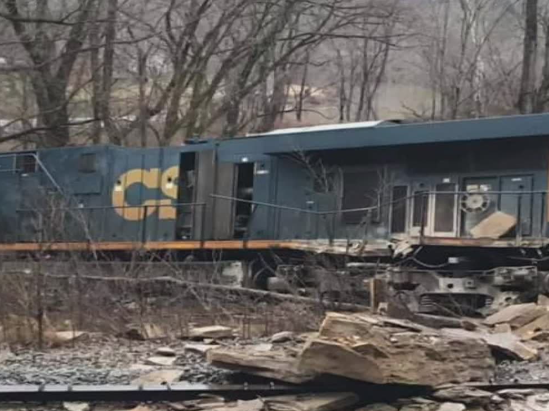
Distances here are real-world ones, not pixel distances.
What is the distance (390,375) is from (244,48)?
73.3 feet

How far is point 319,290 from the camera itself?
1364 centimetres

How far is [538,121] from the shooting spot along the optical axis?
1315 cm

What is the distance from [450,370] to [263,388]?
1621 millimetres

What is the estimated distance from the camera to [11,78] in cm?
3040

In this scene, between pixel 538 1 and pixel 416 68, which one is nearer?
pixel 538 1

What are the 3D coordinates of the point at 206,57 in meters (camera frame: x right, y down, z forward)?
(-2.33, -5.02, 27.81)

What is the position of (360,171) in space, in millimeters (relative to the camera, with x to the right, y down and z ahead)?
(1547, -615, 15010)

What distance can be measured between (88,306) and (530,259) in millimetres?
6683

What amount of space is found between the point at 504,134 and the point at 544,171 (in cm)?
89

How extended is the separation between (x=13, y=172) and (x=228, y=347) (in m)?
11.1

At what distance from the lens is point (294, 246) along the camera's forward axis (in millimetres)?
14881

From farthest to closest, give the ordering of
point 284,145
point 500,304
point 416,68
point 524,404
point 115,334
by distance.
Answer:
1. point 416,68
2. point 284,145
3. point 500,304
4. point 115,334
5. point 524,404

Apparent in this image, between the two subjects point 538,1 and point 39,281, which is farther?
point 538,1

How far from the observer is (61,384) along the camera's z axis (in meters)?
7.20

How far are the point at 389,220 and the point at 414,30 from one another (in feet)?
74.2

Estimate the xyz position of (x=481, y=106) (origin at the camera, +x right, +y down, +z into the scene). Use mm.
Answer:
(9149, -4408, 37448)

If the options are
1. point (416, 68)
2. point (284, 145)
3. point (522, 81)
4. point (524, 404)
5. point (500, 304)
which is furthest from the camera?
point (416, 68)

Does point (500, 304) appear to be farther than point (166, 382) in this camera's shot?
Yes

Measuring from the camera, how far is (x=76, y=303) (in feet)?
38.2

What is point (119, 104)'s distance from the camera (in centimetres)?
2845

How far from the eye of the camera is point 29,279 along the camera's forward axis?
12200 mm

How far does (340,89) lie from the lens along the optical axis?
47342mm
